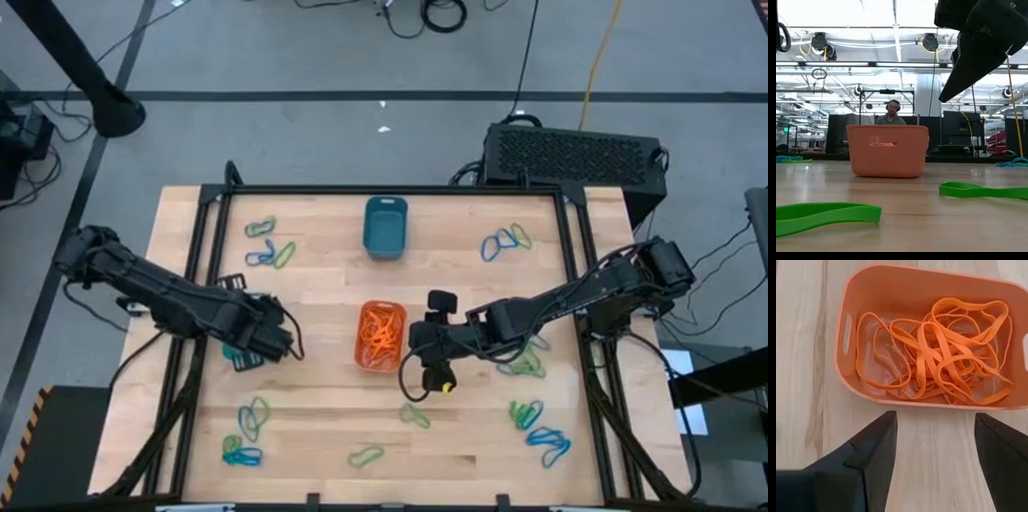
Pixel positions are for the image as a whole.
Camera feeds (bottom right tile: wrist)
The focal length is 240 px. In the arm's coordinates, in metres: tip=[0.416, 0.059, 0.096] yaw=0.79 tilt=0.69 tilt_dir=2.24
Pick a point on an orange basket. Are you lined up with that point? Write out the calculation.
Orange basket: pixel (936, 275)
Where the gripper would land, going straight down: (915, 439)
Offset right in the image ~ 0.010 m
Offset up in the image ~ 0.119 m
Image right, in the arm's axes = (cos(yaw), sin(yaw)) = (cos(0.79), sin(0.79)) = (0.704, 0.710)
Image up, in the arm's axes = (-sin(yaw), cos(yaw)) = (-0.710, 0.704)
Move = offset right * image right + offset up * image up = 0.010 * (0.704, 0.710) + 0.119 * (-0.710, 0.704) = (-0.077, 0.091) m
Goal = tip + move = (0.416, 0.059) + (-0.077, 0.091) = (0.339, 0.150) m
Distance to move = sqrt((-0.077)**2 + 0.091**2) = 0.119 m
Lined up (within 0.02 m)? 0.119 >= 0.02, so no
